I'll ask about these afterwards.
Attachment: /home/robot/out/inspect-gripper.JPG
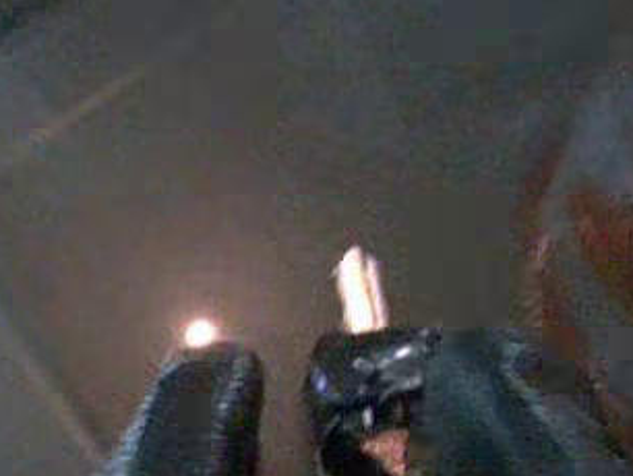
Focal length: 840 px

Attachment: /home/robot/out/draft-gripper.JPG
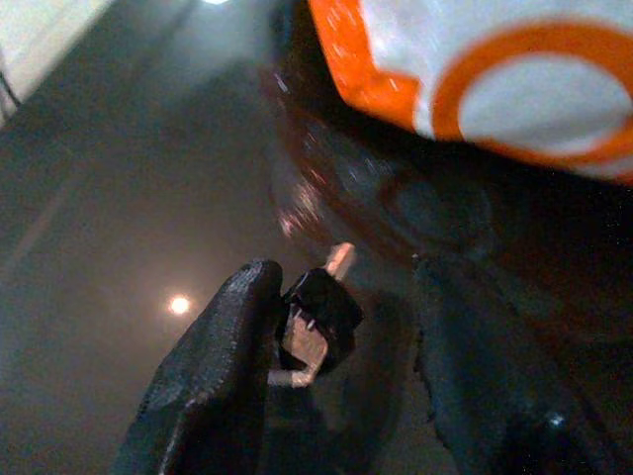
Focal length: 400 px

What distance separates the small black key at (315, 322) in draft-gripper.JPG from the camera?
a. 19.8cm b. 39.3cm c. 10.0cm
c.

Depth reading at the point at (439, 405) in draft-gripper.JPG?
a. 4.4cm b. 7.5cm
b.

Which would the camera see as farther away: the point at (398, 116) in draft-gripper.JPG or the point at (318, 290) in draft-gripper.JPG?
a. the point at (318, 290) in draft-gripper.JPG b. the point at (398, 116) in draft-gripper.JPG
b.

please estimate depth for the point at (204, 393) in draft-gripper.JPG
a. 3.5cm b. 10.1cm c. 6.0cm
c.

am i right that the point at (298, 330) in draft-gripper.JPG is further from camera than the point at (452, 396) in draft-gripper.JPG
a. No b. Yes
b.

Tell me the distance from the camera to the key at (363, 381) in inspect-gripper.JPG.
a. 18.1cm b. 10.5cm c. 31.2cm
b.

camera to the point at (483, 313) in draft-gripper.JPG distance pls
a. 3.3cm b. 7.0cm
b.

